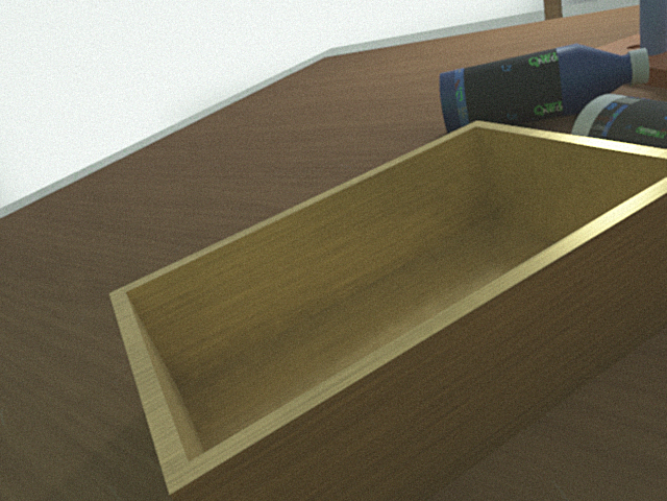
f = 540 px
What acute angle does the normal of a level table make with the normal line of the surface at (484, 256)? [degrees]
0 degrees.
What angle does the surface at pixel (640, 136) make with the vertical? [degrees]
37 degrees.
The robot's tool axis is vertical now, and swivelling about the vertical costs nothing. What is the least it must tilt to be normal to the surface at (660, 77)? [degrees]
90 degrees.
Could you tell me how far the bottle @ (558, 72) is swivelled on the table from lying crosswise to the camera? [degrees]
15 degrees.
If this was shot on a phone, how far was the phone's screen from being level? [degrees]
63 degrees.
